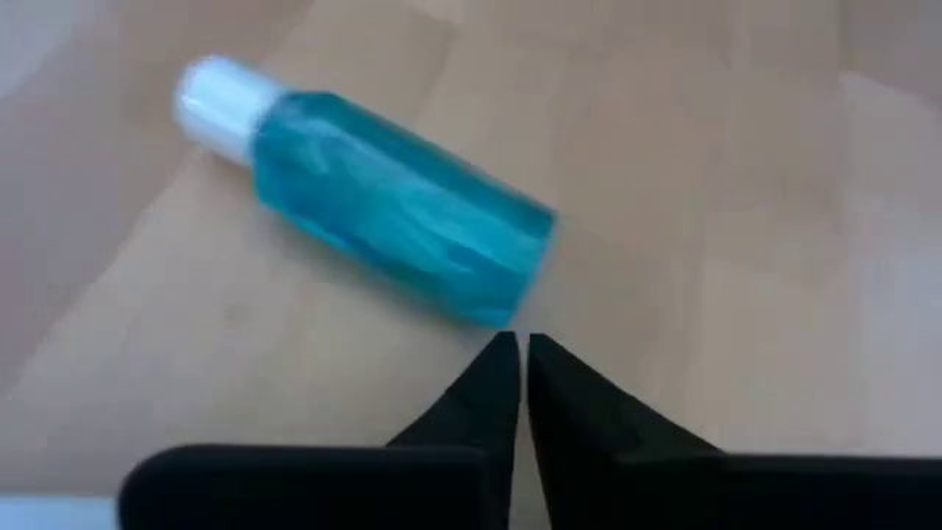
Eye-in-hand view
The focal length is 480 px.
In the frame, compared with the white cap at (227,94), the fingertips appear lower.
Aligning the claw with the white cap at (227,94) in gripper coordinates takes 7 centimetres left and 6 centimetres up.
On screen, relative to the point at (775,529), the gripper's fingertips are higher.
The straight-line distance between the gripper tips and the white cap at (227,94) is 9 centimetres.
